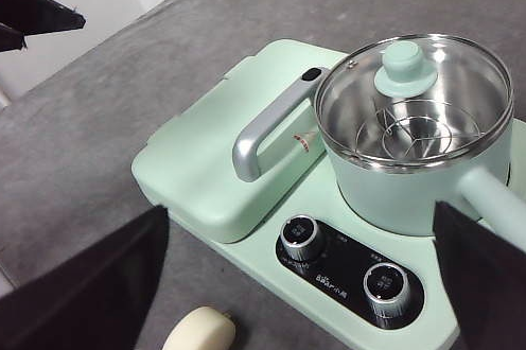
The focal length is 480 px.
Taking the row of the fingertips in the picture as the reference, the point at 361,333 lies below it.
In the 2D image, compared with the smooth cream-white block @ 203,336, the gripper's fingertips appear higher.
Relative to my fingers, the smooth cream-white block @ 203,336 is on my left.
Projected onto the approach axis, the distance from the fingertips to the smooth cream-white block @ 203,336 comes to 19.0 centimeters.
